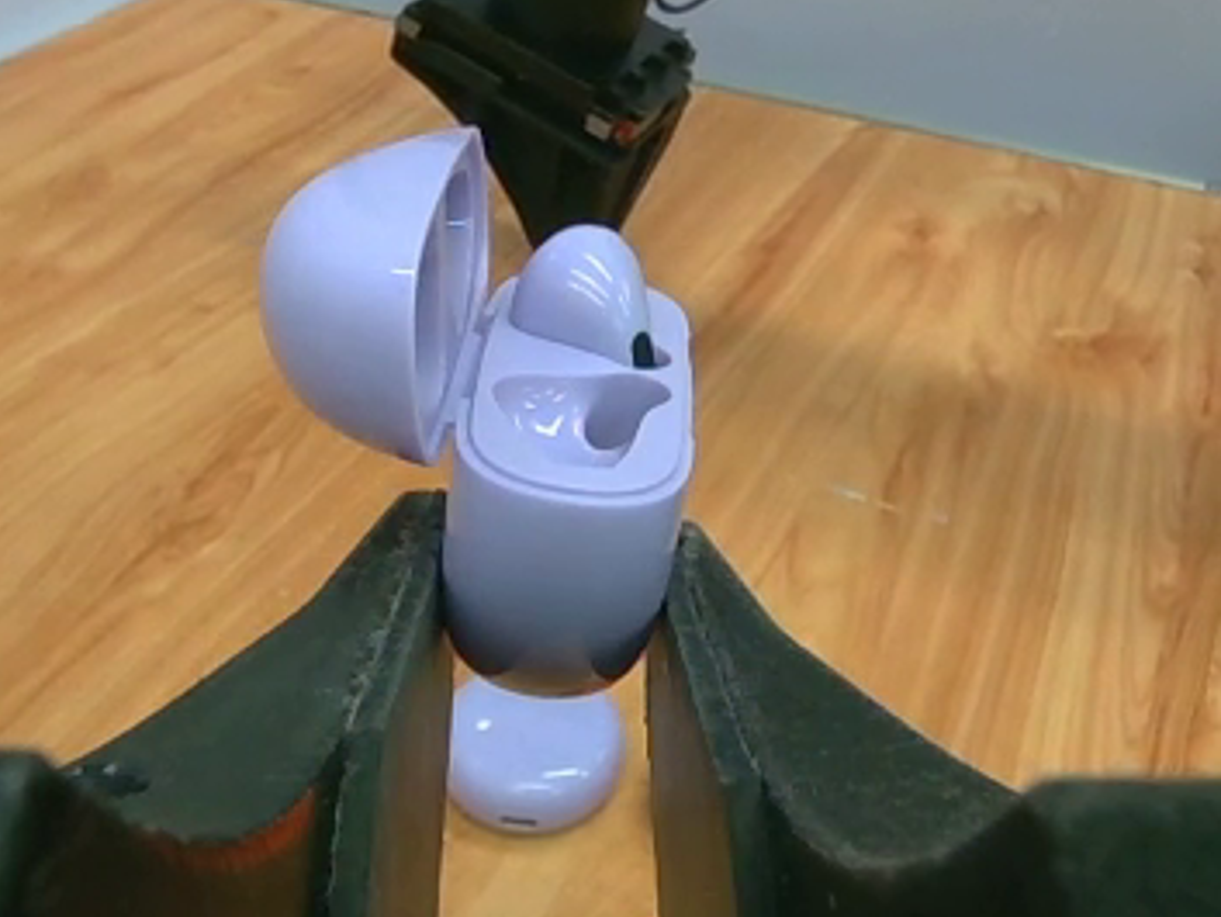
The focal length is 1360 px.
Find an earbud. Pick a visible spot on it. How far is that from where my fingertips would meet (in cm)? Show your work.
Where the fingertips would meet: at (550, 537), depth ≈ 14.9 cm
Earbud: at (579, 295), depth ≈ 12.8 cm
Ahead = object depth - fingertip depth = 12.8 - 14.9 = -2.1 cm
Right of the fingertips ≈ 0.3 cm
Down from the fingertips ≈ -2.5 cm
Straight-line distance = sqrt(ahead^2 + right^2 + down^2) = sqrt((-2.1)^2 + 0.3^2 + (-2.5)^2) = 3.3 cm
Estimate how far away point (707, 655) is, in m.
0.100
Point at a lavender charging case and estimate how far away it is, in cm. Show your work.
Position in the image: (572, 441)
Edges: (364, 156), (655, 615)
Size in the image = sqrt((655 - 364)^2 + (615 - 156)^2) = 543 px
True size ≈ 4.6 cm
Distance from the camera = focal length * true size / size in the image = 1360 * 4.6 / 543 = 11.5 cm
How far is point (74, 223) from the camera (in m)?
0.601
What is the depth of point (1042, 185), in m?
0.648
